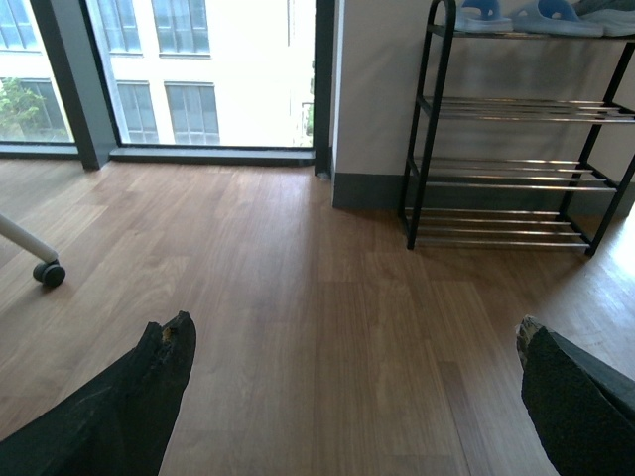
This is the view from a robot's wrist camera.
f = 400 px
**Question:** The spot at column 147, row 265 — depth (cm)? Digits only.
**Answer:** 95.0

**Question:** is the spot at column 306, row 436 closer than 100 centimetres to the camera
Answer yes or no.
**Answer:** Yes.

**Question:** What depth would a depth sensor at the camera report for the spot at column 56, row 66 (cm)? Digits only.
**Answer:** 132.0

